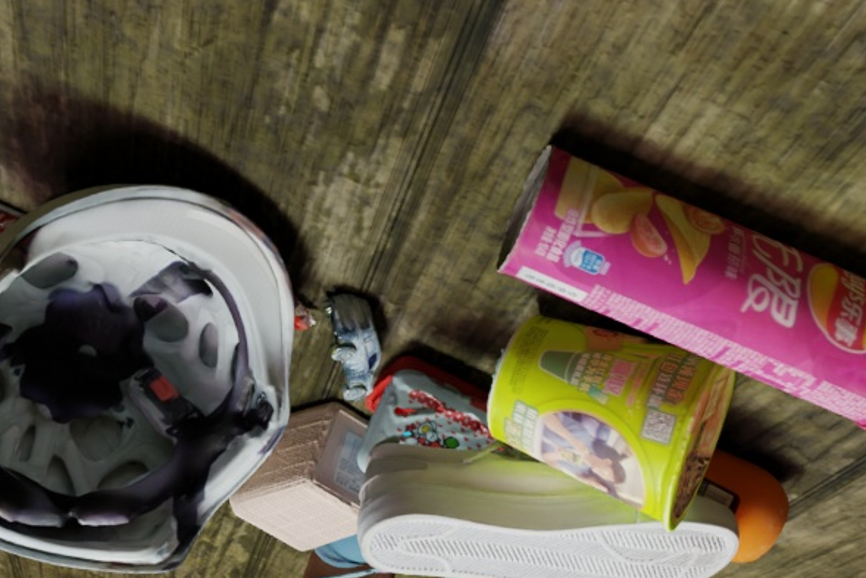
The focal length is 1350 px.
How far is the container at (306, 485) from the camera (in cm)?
108.8
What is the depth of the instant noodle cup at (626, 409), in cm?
80.0
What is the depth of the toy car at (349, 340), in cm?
91.5
